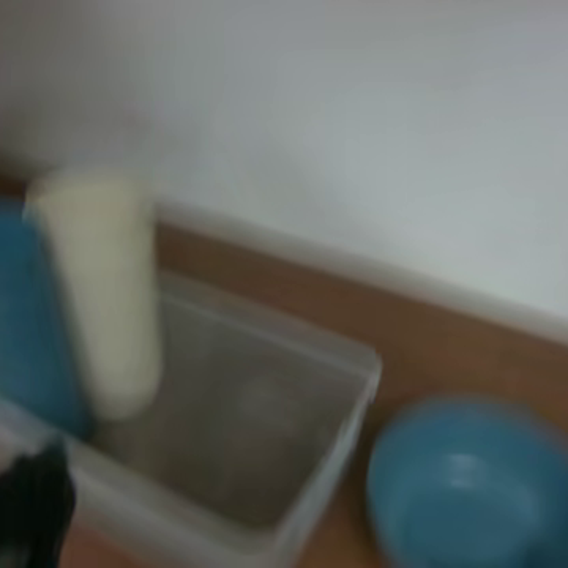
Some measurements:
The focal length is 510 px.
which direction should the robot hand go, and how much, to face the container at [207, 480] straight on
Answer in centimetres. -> 9.5 centimeters left and 25.3 centimeters down
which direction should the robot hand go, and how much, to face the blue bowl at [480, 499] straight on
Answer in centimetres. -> 13.0 centimeters right and 26.7 centimeters down
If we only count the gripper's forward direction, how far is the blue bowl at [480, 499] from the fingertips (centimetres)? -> 23.8 centimeters
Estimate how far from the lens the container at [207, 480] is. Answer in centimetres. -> 42.2 centimeters
